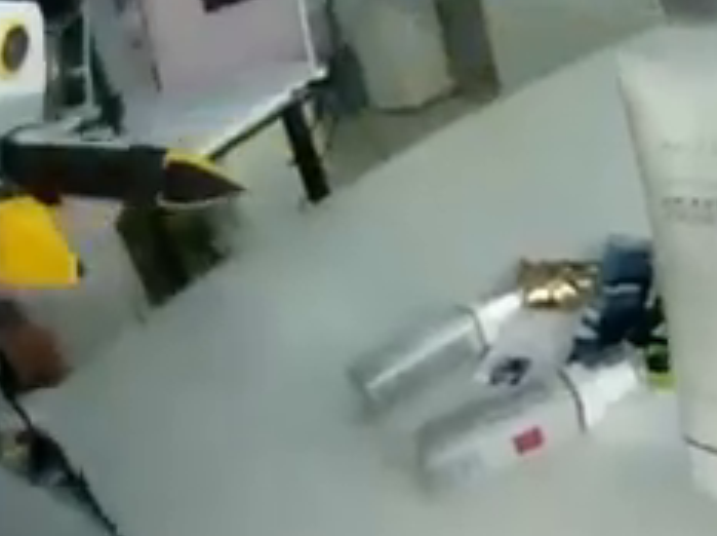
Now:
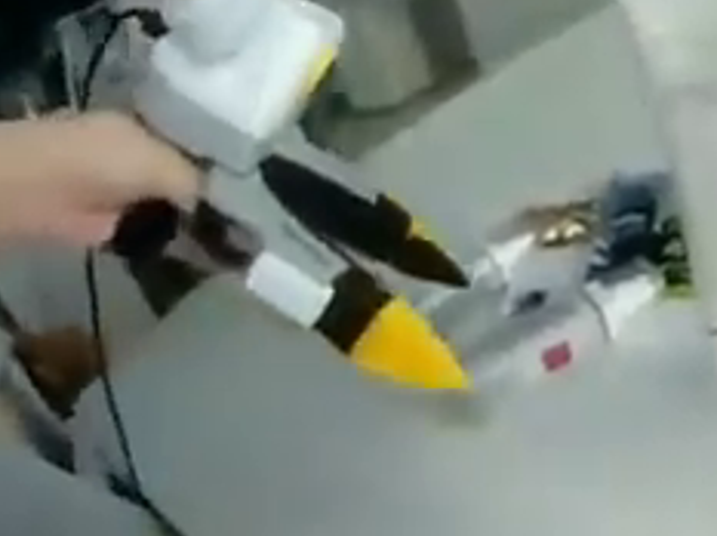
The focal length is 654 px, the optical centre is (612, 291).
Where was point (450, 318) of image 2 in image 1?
[424, 381]
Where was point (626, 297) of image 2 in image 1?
[607, 383]
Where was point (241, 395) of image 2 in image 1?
[212, 422]
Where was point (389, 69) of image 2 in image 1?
[410, 71]
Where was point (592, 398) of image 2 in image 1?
[563, 491]
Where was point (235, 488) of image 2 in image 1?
[195, 523]
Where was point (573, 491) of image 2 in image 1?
out of view
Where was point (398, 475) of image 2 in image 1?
out of view
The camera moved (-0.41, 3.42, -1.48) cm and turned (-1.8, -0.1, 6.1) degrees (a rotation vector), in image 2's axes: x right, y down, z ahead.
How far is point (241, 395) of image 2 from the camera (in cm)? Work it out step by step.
In image 1: (212, 422)
Lens distortion: too large to triangulate
Depth by eye ~ 39.9 cm
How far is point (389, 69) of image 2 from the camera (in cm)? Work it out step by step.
In image 1: (410, 71)
Lens distortion: too large to triangulate
Depth by eye ~ 352.7 cm
